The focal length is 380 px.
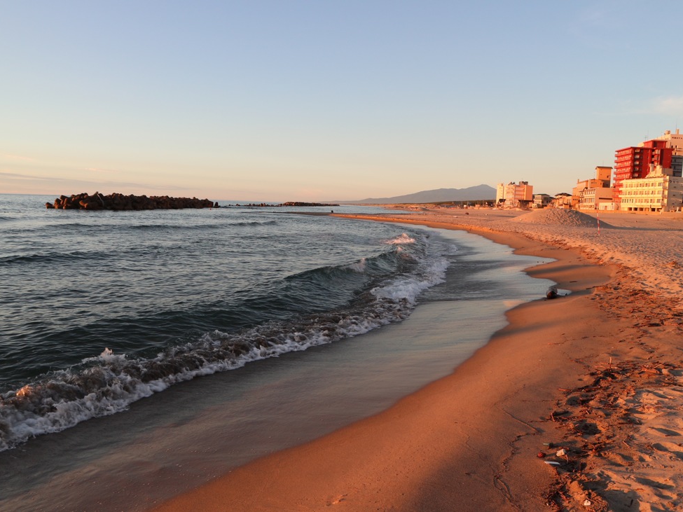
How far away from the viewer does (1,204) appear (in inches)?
2898

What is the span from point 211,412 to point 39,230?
104 ft

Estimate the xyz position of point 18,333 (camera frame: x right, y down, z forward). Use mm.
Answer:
(-6135, 1480, 7368)

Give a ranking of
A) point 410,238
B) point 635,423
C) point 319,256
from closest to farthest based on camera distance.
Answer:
point 635,423, point 319,256, point 410,238

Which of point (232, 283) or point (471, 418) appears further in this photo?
point (232, 283)

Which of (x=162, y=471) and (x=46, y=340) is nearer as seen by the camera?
(x=162, y=471)

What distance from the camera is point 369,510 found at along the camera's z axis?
3.01m

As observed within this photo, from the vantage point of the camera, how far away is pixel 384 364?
6.60 metres

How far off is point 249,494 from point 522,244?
2576cm

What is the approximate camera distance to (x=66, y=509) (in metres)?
3.26

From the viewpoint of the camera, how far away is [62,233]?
26.4m

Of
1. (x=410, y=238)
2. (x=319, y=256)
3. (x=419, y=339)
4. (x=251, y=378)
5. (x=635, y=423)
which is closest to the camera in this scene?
(x=635, y=423)

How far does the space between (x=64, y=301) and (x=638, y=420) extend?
11508 millimetres

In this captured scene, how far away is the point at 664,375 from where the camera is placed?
5.02 m

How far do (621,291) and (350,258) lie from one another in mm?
11617

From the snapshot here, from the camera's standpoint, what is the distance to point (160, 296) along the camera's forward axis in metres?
10.4

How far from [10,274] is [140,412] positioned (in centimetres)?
1123

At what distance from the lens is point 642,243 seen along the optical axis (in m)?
20.4

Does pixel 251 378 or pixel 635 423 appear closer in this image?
pixel 635 423

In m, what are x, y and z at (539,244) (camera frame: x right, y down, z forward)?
(12.59, -0.71, 24.28)

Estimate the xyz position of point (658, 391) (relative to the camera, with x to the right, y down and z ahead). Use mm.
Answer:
(3830, 1633, 4582)

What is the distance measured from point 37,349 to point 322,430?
18.1 feet

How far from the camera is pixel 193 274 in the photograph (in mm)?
13651
